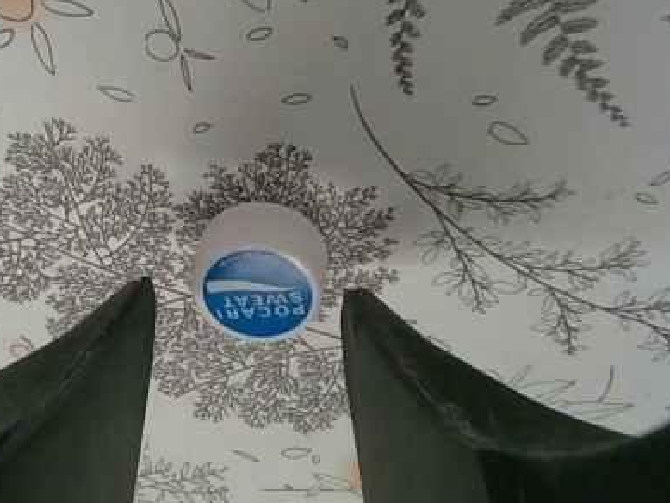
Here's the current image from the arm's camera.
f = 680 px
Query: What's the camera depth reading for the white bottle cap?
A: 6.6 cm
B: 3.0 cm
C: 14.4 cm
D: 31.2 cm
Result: C
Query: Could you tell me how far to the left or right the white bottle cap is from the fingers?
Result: 0.3 cm to the right
